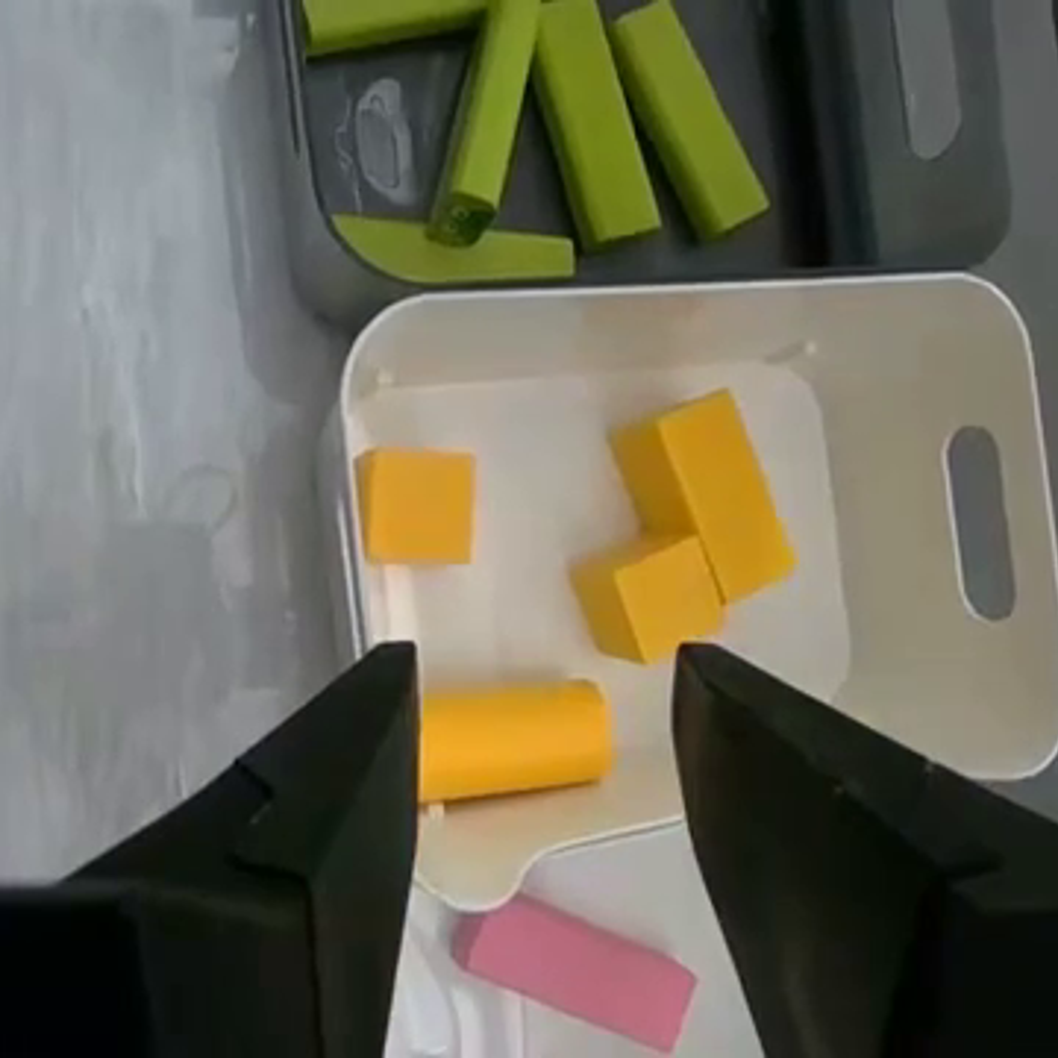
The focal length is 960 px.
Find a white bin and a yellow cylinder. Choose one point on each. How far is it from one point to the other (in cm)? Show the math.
White bin: at (977, 689), depth ≈ 28.6 cm
Yellow cylinder: at (512, 739), depth ≈ 27.0 cm
Difference in the image plane ≈ 14.1 cm
Depth difference = 28.6 − 27.0 = 1.6 cm
Distance = √(difference in the image plane² + depth difference²) = √(14.1² + 1.6²) = 14.2 cm
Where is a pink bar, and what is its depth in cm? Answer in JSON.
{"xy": [571, 974], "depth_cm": 28.8}
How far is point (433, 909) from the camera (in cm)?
29.2
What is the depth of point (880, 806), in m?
0.067
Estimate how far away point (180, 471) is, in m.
0.280
